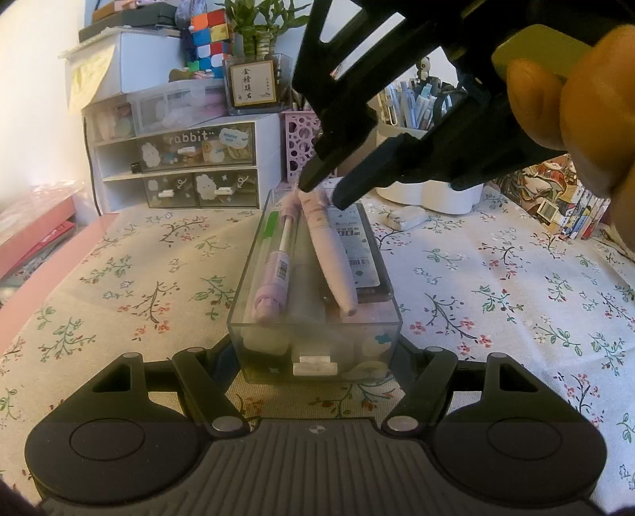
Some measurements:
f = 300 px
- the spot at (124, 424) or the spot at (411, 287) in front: the spot at (124, 424)
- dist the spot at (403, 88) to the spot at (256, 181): 17.8 centimeters
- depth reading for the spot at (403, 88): 24.7 centimeters
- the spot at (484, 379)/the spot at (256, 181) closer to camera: the spot at (484, 379)
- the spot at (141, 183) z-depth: 32.9 centimeters
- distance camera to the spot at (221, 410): 6.4 centimeters
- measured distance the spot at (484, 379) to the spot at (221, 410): 7.2 centimeters
